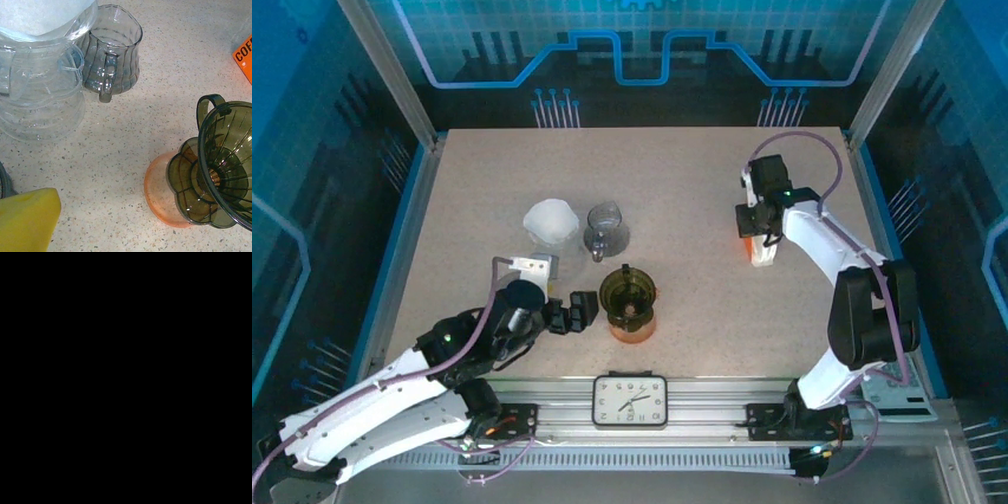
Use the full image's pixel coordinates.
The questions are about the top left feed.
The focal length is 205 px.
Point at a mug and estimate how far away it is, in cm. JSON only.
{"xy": [112, 52], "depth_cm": 25.8}
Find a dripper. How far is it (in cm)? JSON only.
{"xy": [251, 158], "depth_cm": 20.2}
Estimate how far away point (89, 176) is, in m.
0.264
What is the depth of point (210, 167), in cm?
21.8
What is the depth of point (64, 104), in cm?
29.0
